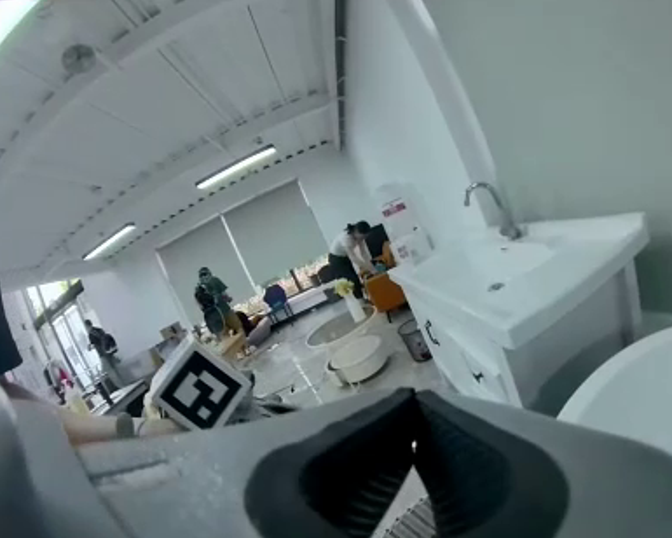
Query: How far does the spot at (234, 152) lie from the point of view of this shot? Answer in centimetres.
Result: 370.7 centimetres
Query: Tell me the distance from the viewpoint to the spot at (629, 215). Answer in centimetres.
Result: 40.2 centimetres
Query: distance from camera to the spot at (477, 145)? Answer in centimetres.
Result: 110.0 centimetres
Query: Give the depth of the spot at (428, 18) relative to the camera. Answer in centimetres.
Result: 101.5 centimetres
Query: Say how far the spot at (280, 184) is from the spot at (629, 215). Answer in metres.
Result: 5.339 metres
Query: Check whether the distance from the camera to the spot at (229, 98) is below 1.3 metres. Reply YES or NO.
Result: NO
